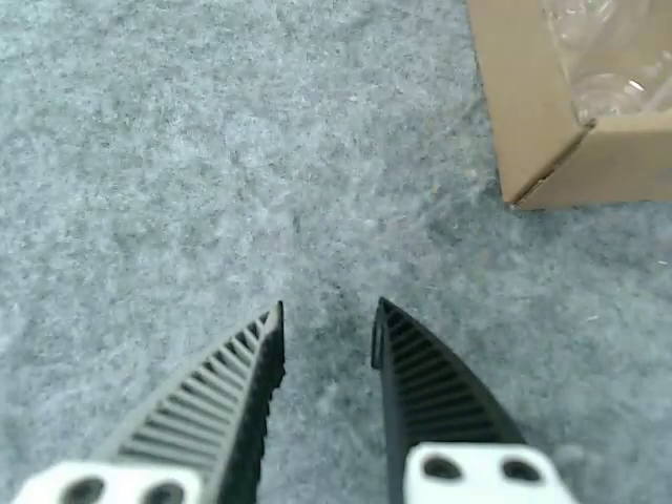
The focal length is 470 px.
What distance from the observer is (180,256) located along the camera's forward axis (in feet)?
0.598

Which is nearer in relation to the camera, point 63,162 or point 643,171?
point 643,171

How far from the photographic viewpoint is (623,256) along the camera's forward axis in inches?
6.85

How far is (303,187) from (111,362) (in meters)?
0.097

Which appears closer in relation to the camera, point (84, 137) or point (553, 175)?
point (553, 175)

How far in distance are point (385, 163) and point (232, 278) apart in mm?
75

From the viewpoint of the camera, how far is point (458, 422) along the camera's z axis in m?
0.091

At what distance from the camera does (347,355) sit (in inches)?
6.71

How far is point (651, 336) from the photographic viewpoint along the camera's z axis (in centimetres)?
16.6

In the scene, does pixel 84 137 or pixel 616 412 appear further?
pixel 84 137

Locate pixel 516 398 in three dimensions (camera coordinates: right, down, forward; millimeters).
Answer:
(62, 49, 163)

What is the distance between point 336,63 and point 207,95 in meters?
0.056

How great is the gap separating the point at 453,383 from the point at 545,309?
8.5cm

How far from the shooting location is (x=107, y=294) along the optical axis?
180mm

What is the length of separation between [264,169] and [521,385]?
125mm

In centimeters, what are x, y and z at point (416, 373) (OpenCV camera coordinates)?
(1.9, 2.7, 10.8)

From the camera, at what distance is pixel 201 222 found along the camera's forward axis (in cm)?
18.6

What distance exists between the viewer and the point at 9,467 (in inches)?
6.54

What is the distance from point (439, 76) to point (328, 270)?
0.311 feet

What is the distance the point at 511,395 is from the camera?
0.164m

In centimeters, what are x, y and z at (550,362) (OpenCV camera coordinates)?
(7.5, 3.7, 16.6)
